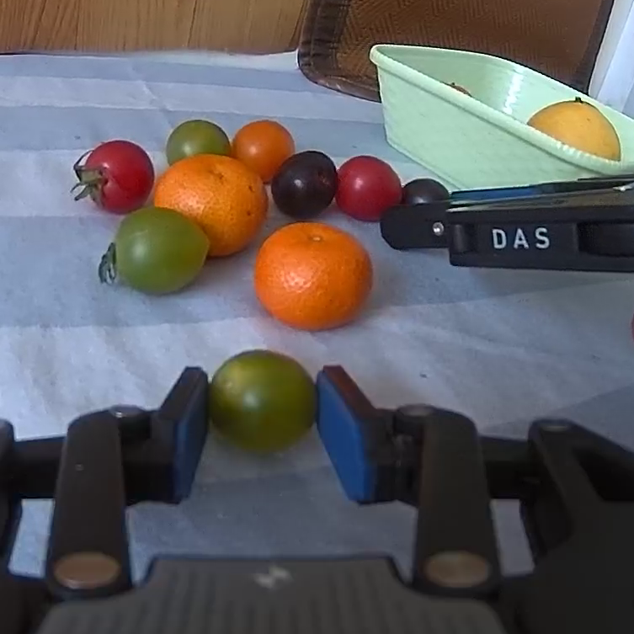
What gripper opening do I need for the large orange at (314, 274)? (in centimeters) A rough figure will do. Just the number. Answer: 4
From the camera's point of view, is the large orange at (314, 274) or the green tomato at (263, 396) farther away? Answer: large orange
